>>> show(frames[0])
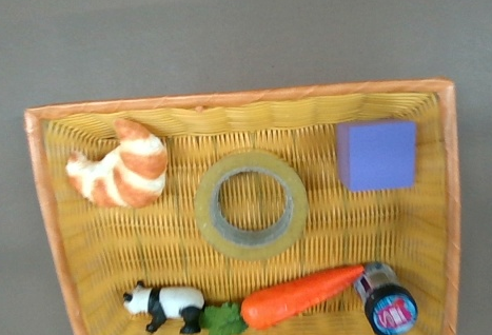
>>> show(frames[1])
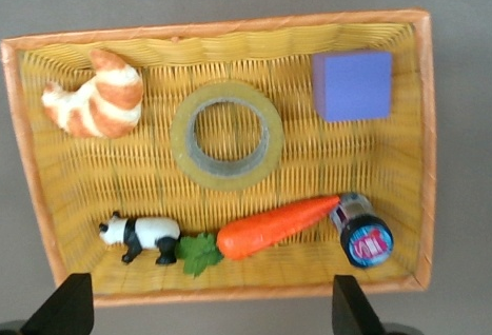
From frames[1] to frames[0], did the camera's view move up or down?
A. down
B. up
B
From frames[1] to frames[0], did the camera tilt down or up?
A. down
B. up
B
